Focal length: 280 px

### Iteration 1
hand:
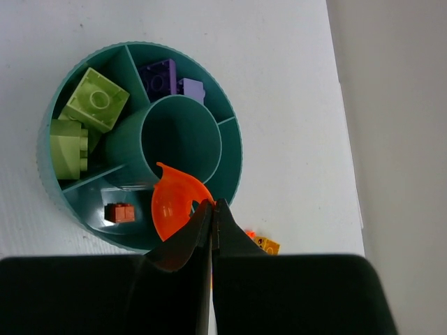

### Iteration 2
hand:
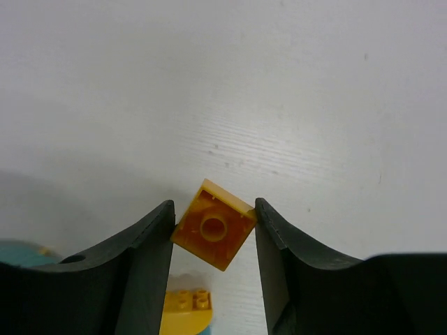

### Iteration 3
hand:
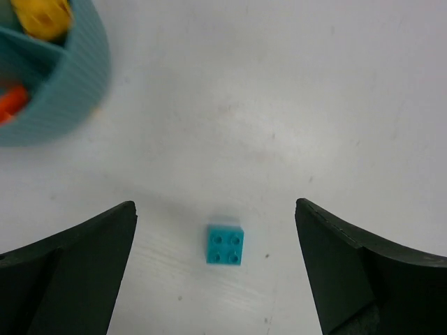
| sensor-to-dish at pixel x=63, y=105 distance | 6.8 inches |
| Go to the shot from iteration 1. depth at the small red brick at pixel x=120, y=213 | 9.1 inches |
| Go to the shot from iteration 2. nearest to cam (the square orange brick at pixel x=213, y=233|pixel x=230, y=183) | the square orange brick at pixel x=213, y=233 |
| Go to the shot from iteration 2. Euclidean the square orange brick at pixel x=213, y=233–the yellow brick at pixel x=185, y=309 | 4.5 inches |
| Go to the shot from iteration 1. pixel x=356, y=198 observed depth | 22.8 inches |
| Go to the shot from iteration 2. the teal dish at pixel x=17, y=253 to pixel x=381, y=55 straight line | 14.4 inches |
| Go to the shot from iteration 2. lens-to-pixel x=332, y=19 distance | 10.1 inches |
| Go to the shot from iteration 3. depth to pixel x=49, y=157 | 9.6 inches |
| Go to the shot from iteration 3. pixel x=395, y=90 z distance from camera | 11.0 inches |
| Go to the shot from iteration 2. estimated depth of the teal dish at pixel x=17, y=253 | 8.7 inches |
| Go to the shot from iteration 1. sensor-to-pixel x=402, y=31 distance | 19.6 inches |
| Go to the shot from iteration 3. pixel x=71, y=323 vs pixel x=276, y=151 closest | pixel x=71, y=323 |
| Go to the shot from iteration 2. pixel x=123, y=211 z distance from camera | 9.3 inches |
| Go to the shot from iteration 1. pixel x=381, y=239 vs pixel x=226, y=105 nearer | pixel x=226, y=105 |
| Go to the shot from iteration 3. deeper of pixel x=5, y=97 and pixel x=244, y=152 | pixel x=244, y=152 |
